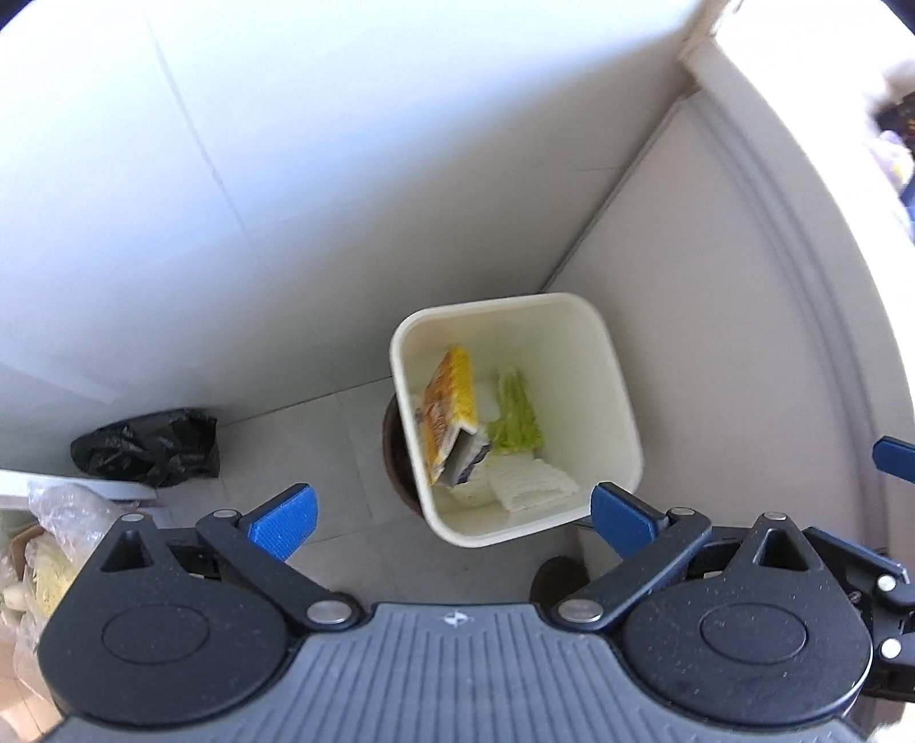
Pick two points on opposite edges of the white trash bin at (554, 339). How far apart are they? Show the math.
Actual size: about 23.5 cm
Edge pixels: (488, 300), (544, 529)
Size in pixels = sqrt((544 - 488)^2 + (529 - 300)^2) = 236 px
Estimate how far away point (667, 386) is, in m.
0.403
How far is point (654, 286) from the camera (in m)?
0.384
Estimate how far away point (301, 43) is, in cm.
15.9
